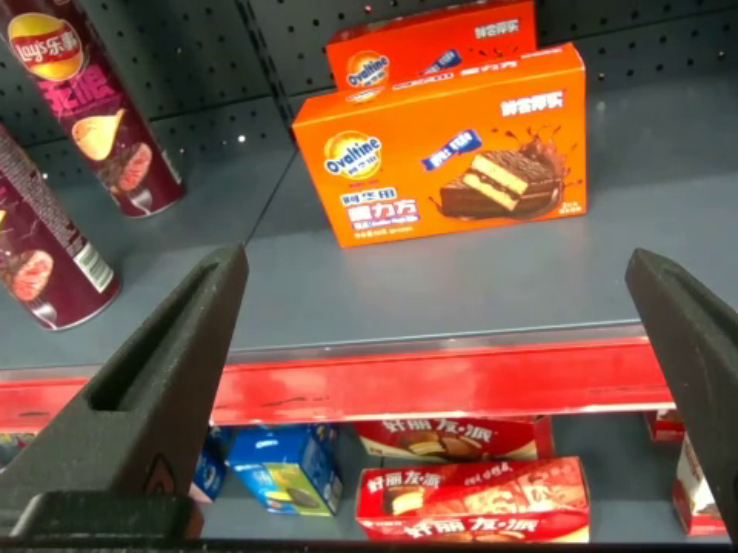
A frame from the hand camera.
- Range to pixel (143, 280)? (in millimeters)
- ~423 millimeters
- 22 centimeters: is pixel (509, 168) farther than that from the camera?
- yes
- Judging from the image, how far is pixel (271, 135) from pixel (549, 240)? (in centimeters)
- ~33.6 centimeters
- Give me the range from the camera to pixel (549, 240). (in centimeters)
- ~32.6 centimeters
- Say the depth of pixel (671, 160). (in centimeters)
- ~35.6 centimeters
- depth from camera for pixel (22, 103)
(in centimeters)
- ~56.8 centimeters
